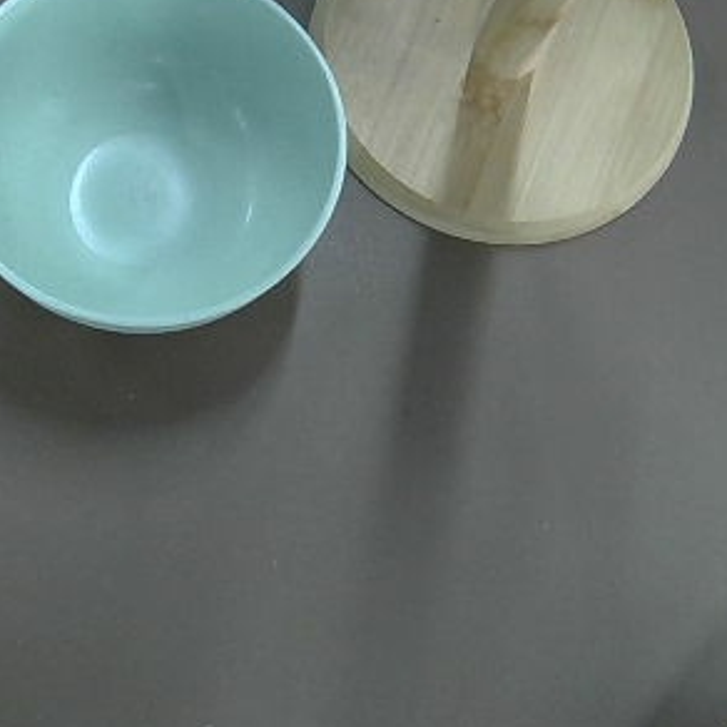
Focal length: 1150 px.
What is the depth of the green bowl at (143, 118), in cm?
39.0
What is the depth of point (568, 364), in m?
0.421
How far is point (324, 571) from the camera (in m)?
0.396
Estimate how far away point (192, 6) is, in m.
0.405
